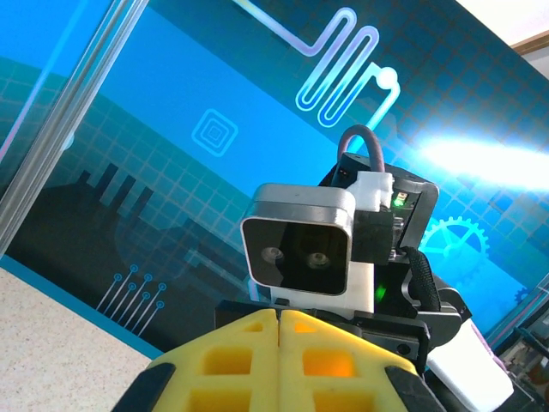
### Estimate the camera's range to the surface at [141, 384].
Approx. 0.058 m.

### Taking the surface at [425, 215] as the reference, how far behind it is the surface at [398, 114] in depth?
Approx. 0.425 m.

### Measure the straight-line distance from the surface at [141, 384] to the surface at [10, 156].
Approx. 0.731 m.

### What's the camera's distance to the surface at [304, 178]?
Approx. 0.680 m.

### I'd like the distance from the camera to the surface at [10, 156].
Approx. 0.610 m.

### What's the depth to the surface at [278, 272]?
Approx. 0.147 m.

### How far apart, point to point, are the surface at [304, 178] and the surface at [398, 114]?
Approx. 0.220 m.

